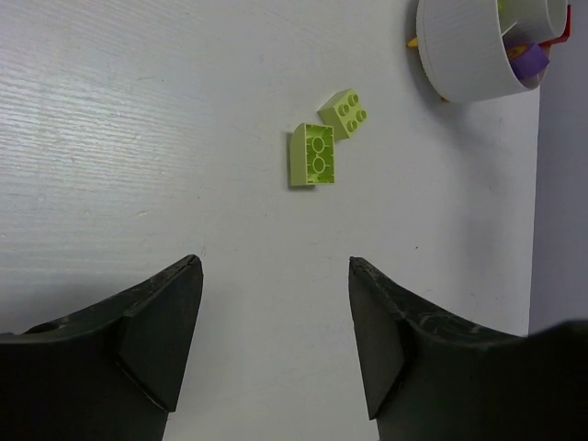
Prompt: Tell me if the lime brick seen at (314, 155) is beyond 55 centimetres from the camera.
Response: nope

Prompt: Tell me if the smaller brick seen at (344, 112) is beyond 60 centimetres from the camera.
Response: nope

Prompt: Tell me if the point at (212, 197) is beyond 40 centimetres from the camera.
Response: nope

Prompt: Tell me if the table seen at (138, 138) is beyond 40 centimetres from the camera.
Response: nope

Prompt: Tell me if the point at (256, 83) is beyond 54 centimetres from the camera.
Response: nope

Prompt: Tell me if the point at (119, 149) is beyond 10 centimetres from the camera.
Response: yep

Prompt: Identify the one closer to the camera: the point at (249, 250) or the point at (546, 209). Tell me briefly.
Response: Looks like the point at (249, 250).

